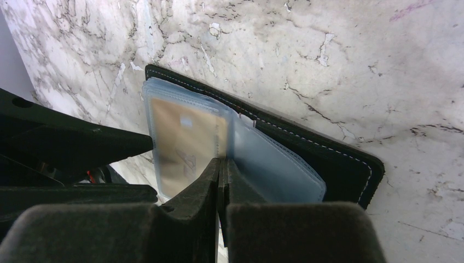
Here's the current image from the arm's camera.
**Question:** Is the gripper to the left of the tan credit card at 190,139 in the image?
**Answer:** No.

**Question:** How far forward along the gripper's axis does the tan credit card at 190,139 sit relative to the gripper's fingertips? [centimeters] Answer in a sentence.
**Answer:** Ignoring sideways offset, the tan credit card at 190,139 is ahead of the fingertips along the tool axis by 1.3 centimeters.

